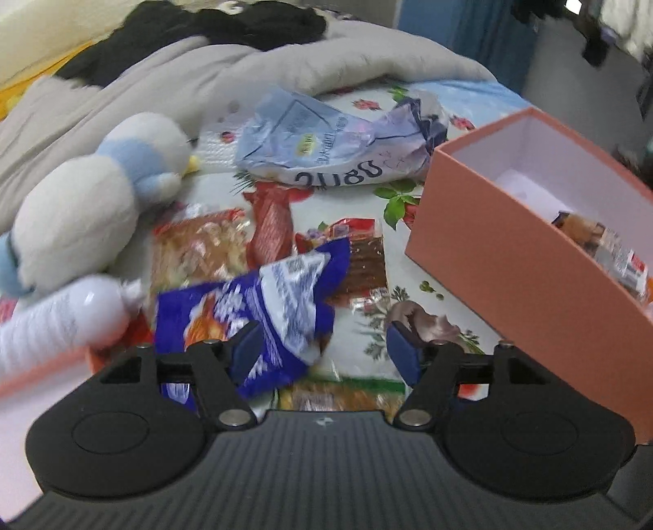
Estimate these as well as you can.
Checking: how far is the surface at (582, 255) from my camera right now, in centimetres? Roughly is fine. Looks like 15cm.
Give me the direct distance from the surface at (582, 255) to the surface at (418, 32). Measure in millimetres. My estimate is 1787mm.
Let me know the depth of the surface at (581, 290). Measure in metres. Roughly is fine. 0.16m, roughly.
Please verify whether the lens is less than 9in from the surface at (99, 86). No.
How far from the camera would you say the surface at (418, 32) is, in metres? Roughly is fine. Depth: 1.34m.
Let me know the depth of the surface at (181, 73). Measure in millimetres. Looks like 359mm.
